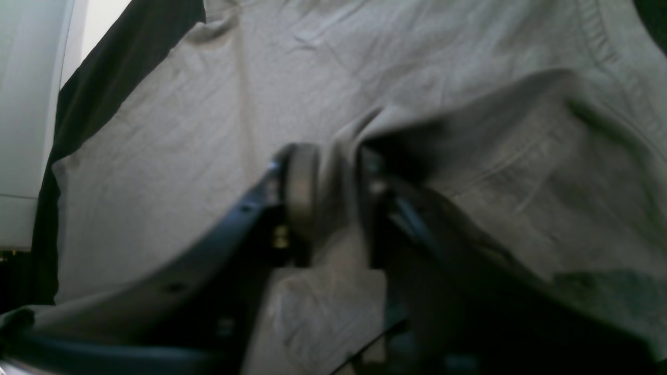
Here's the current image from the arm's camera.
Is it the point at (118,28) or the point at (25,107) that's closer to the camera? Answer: Pretty sure it's the point at (118,28).
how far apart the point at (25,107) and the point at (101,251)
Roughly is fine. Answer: My estimate is 42 centimetres.
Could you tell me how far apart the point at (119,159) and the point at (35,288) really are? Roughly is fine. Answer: 33 centimetres or so.
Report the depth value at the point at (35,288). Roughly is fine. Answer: The camera is 50 centimetres from the point at (35,288).
